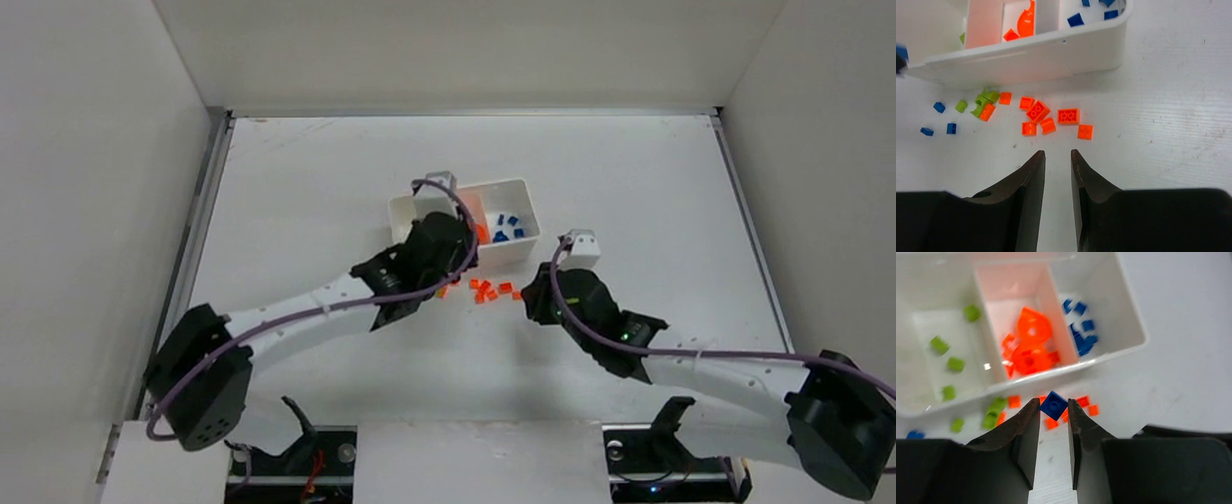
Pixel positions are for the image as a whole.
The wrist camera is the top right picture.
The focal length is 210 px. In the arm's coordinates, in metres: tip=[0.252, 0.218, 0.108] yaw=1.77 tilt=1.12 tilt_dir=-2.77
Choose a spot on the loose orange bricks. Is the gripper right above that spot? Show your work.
Loose orange bricks: pixel (1069, 115)
Going straight down, the gripper lands at: (1088, 160)
Error right in the image: about -0.016 m
Error up in the image: about 0.050 m
Image right, in the arm's axes = (cos(yaw), sin(yaw)) = (cos(1.77), sin(1.77)) = (-0.198, 0.980)
Image up, in the arm's axes = (-sin(yaw), cos(yaw)) = (-0.980, -0.198)
Move = error right * image right + error up * image up = -0.016 * (-0.198, 0.980) + 0.050 * (-0.980, -0.198) = (-0.046, -0.026) m
Target = tip + move = (0.252, 0.218) + (-0.046, -0.026) = (0.206, 0.192) m
Length of the move = sqrt((-0.046)^2 + (-0.026)^2) = 0.053 m
Lined up (within 0.02 m)? 0.053 >= 0.02, so no
